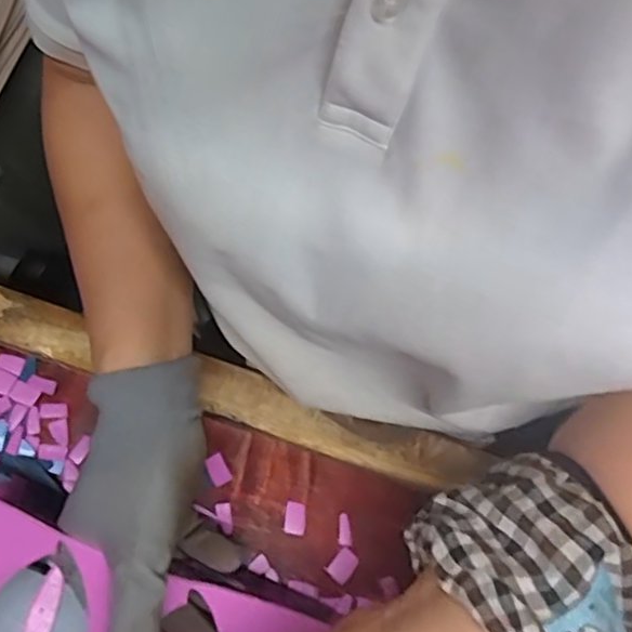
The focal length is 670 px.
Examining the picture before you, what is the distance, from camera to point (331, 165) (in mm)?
237

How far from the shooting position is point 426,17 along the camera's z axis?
0.195 m

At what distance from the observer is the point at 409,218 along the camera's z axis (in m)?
0.235

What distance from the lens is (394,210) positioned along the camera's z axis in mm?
237

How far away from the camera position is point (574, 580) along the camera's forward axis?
0.279m

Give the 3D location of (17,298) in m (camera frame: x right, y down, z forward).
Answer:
(-0.189, -0.011, 0.407)

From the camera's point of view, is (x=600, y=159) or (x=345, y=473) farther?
(x=345, y=473)

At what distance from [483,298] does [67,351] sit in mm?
271

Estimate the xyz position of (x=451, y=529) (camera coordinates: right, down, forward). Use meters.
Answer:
(0.055, 0.088, 0.303)

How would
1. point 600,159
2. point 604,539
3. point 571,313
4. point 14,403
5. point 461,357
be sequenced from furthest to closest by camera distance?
point 14,403 → point 604,539 → point 461,357 → point 571,313 → point 600,159

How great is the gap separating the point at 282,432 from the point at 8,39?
1.466 ft

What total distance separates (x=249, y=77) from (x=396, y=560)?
0.296 metres

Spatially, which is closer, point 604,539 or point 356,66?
point 356,66

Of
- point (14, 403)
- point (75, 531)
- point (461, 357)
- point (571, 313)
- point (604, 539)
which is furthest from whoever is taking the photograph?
point (14, 403)

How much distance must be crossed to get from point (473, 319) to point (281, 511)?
0.221 m

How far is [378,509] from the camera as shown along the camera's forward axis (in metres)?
0.423

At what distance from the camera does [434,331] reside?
25.1cm

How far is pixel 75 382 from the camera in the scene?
1.373ft

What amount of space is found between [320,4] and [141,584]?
0.244m

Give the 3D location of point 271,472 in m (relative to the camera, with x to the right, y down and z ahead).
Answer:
(-0.029, 0.094, 0.423)

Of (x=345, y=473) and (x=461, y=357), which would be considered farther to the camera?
(x=345, y=473)

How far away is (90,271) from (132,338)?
0.154ft

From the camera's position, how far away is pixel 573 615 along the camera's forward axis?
274 millimetres
